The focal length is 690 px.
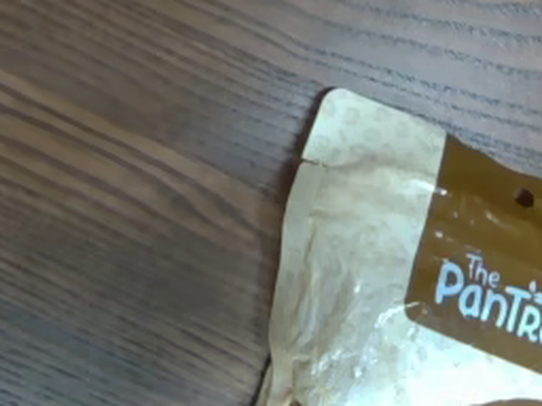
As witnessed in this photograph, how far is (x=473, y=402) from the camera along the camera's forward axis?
220mm

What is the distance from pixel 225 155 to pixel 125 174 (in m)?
0.034

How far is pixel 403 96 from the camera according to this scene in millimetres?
235

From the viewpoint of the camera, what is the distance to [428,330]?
0.699ft

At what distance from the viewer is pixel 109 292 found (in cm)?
23.9

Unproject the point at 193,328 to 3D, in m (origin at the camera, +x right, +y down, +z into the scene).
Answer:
(-0.027, 0.043, 0.243)

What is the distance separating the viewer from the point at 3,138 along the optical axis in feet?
0.753

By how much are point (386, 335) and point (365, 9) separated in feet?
0.354

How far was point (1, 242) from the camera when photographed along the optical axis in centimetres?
23.5

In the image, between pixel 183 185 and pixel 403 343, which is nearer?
pixel 403 343

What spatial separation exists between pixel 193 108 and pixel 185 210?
0.114 feet

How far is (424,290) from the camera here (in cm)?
21.3

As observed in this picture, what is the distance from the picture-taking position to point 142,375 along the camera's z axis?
24.4 centimetres

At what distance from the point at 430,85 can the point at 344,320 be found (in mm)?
86

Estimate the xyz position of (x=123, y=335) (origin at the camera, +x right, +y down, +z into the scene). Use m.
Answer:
(-0.050, 0.045, 0.242)

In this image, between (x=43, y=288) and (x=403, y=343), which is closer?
(x=403, y=343)

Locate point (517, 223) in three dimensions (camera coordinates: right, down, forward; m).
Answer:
(0.081, 0.006, 0.223)

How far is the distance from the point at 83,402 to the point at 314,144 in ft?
0.394

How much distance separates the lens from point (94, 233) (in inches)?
9.29

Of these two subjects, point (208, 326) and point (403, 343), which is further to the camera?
point (208, 326)

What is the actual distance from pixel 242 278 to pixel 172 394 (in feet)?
0.157
